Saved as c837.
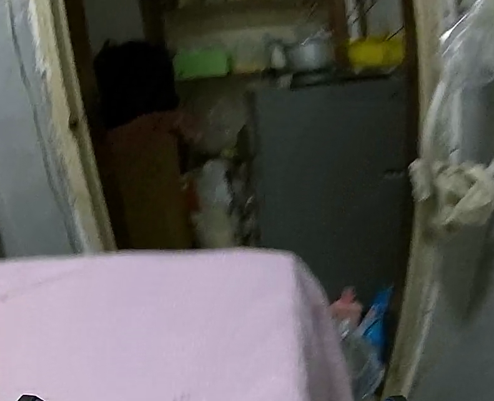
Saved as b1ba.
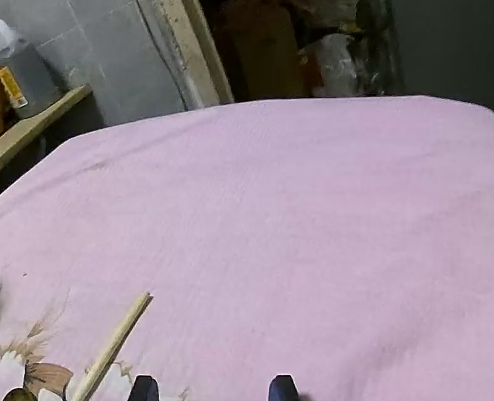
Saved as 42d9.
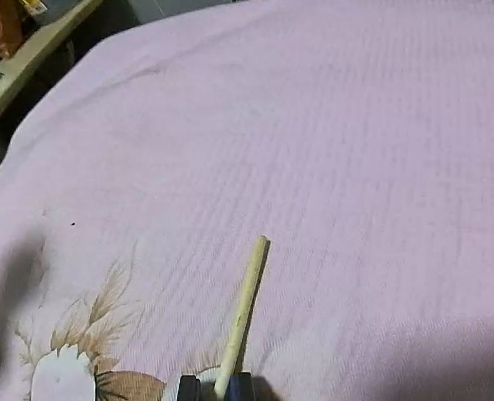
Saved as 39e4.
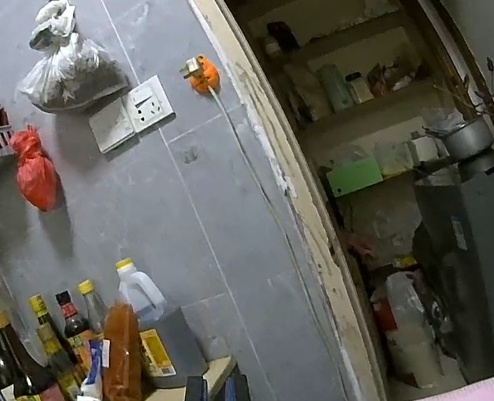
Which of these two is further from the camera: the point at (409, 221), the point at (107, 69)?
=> point at (409, 221)
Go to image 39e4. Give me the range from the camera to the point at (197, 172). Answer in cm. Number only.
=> 69.2
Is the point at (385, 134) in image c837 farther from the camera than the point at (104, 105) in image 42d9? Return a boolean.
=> True
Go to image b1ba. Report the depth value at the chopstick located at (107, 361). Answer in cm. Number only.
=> 15.5
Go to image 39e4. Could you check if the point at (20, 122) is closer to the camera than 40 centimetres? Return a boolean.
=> False
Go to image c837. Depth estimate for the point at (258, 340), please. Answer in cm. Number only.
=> 29.4
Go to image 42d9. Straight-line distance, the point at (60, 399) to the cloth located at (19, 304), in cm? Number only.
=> 7.0
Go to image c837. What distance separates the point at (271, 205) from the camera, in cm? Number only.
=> 110.8
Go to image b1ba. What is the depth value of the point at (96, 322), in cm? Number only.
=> 17.6
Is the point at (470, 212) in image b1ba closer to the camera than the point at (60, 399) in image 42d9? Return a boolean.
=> False
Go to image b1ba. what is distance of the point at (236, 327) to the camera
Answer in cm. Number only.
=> 15.6
